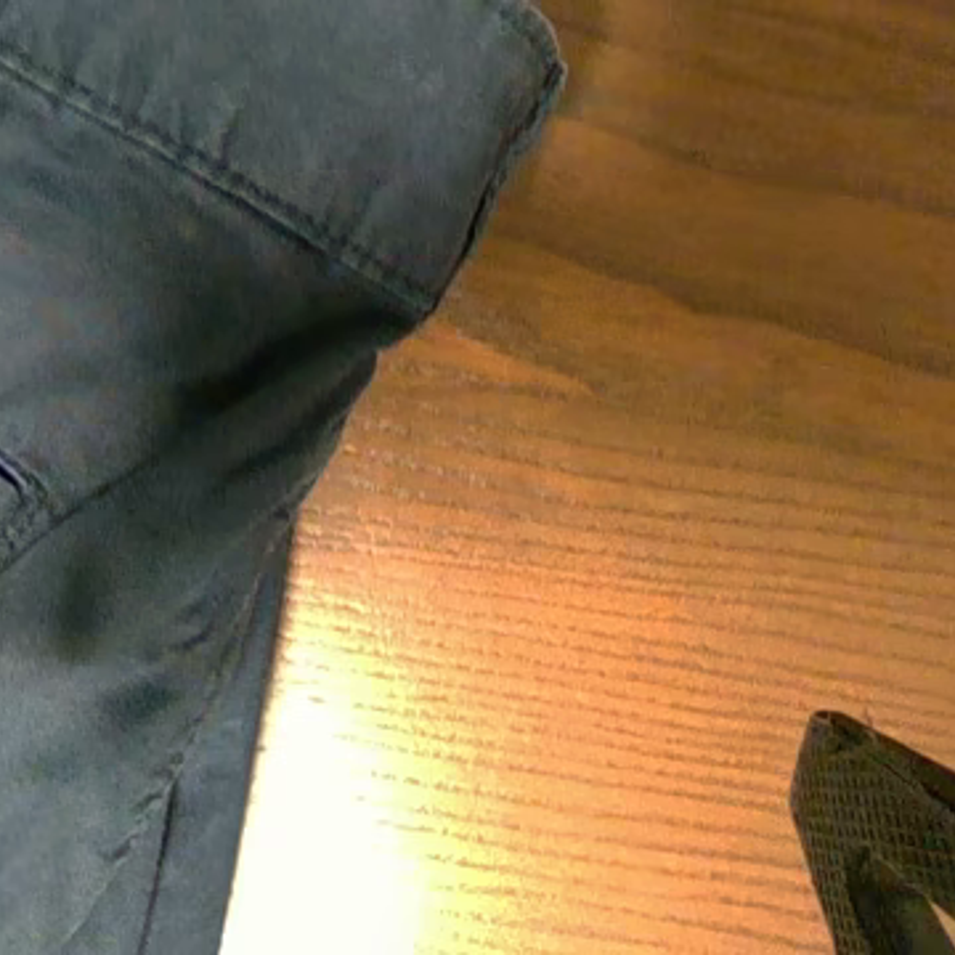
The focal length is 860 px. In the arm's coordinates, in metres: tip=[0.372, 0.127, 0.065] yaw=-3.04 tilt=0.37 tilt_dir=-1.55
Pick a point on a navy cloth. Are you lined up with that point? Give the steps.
Navy cloth: at (19, 248)
Where the gripper would land: (353, 626)
Gap right in the image ≈ -0.060 m
Gap up in the image ≈ 0.071 m
Image right, in the arm's axes = (cos(yaw), sin(yaw)) = (cos(-3.04), sin(-3.04)) = (-0.995, -0.101)
Image up, in the arm's axes = (-sin(yaw), cos(yaw)) = (0.101, -0.995)
Move = gap right * image right + gap up * image up = -0.060 * (-0.995, -0.101) + 0.071 * (0.101, -0.995) = (0.067, -0.065) m
Goal = tip + move = (0.372, 0.127) + (0.067, -0.065) = (0.439, 0.062) m
Distance to move = sqrt(0.067^2 + (-0.065)^2) = 0.093 m
Lined up (within 0.02 m)? 0.093 >= 0.02, so no
